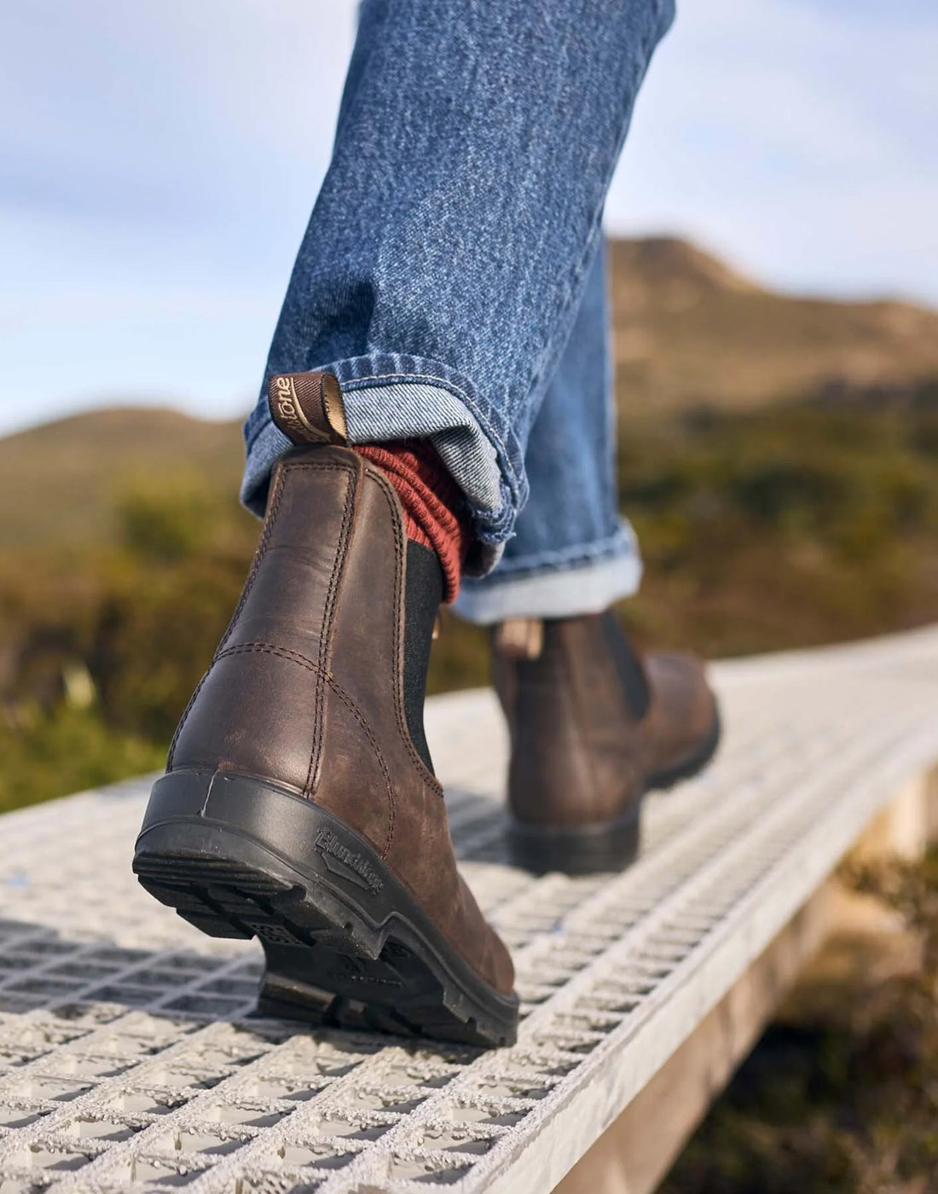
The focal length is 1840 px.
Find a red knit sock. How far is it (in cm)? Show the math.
Pixel: (427, 501)
Endpoints: (394, 439), (459, 590)
Span in the image = √((459 − 394)² + (590 − 439)²) = 164 px
True span ≈ 6.1 cm
Distance from the camera = focal length × true span / span in the image = 1840 × 6.1 / 164 = 68.4 cm
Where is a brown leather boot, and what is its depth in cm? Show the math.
Pixel: (329, 772)
Endpoints: (277, 379), (358, 1024)
Span in the image = √((358 − 277)² + (1024 − 379)²) = 650 px
True span ≈ 22.9 cm
Distance from the camera = focal length × true span / span in the image = 1840 × 22.9 / 650 = 64.8 cm
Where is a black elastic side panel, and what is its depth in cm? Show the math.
Pixel: (420, 636)
Endpoints: (423, 548), (427, 766)
Span in the image = √((427 − 423)² + (766 − 548)²) = 218 px
True span ≈ 8.2 cm
Distance from the camera = focal length × true span / span in the image = 1840 × 8.2 / 218 = 69.2 cm
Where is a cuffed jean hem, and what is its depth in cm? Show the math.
Pixel: (415, 415)
Endpoints: (260, 402), (520, 471)
Span in the image = √((520 − 260)² + (471 − 402)²) = 269 px
True span ≈ 9.6 cm
Distance from the camera = focal length × true span / span in the image = 1840 × 9.6 / 269 = 65.7 cm
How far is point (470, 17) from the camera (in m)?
0.678
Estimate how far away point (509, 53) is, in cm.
67.4
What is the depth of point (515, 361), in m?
0.666
